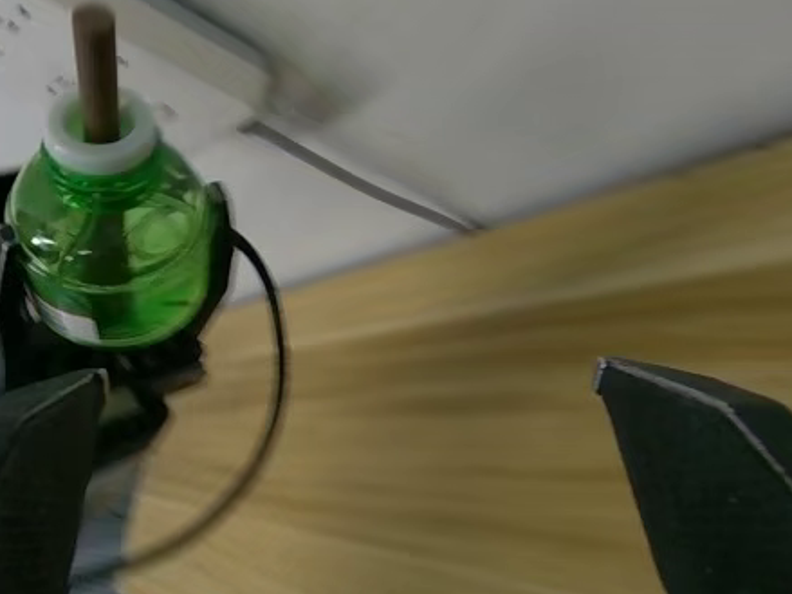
> Hey, can you tell me if the green liquid bottle is narrower than 3 cm?
no
> Which 3D move takes the small white cap located at <116, 157> to the green liquid bottle located at <110, 221>, stated as camera left/right, up/down and forward/back distances? I need it in centimeters.
left 0.4 / down 1.1 / forward 1.1
